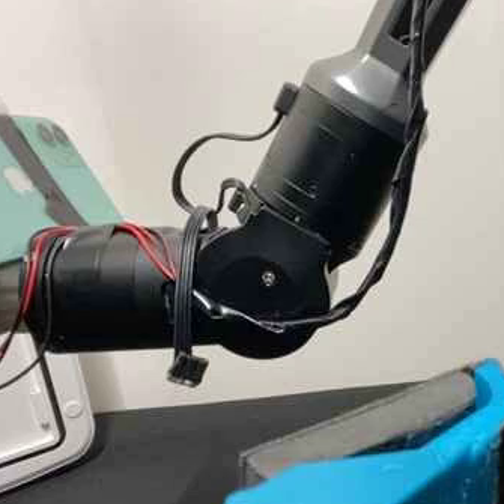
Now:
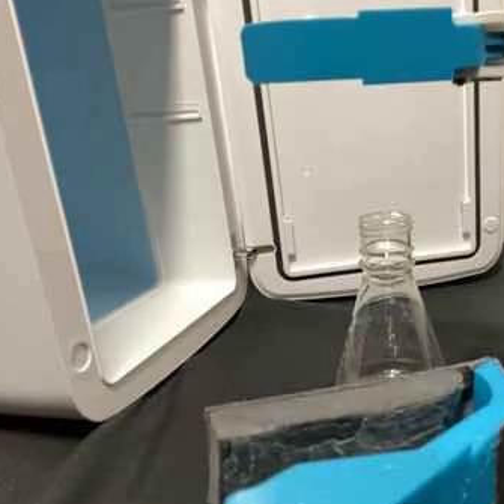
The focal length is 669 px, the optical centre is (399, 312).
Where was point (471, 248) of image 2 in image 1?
[55, 438]
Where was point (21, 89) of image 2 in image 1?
out of view
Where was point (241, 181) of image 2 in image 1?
out of view
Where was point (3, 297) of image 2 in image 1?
out of view
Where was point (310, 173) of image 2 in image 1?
out of view
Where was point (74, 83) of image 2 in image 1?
out of view
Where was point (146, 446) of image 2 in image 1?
out of view
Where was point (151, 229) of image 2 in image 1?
out of view
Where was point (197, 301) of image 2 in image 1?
out of view
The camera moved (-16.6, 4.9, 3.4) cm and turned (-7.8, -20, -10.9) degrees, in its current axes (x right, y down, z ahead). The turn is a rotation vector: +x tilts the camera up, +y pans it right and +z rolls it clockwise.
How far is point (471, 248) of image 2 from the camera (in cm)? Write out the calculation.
Match in image 1: (55, 438)
Lens distortion: too large to triangulate
Estimated depth: about 68.5 cm
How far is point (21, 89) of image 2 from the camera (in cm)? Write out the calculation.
Match in image 1: out of view, so can't triangulate
Estimated depth: about 37.7 cm
